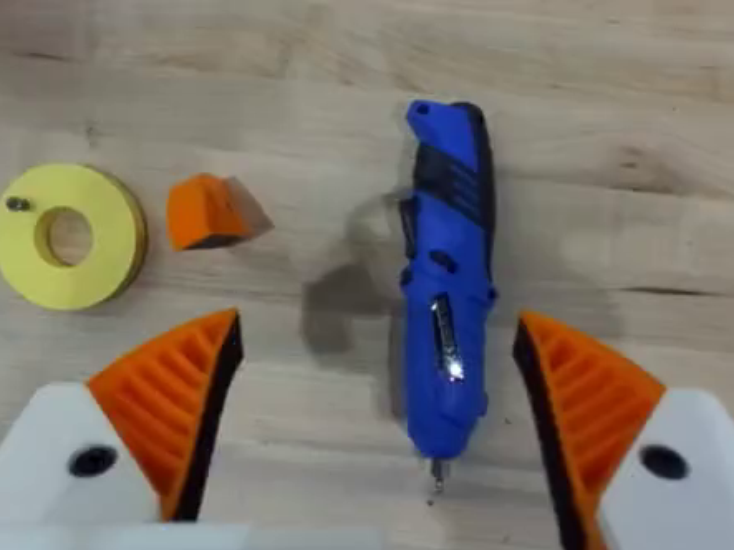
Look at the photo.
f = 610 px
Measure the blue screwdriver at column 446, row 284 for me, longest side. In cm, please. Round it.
about 20 centimeters
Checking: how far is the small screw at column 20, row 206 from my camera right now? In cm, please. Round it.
about 36 centimeters
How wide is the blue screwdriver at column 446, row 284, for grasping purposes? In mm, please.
about 53 millimeters
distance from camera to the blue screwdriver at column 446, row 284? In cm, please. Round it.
about 34 centimeters
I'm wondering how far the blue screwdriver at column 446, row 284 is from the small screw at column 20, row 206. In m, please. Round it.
about 0.26 meters
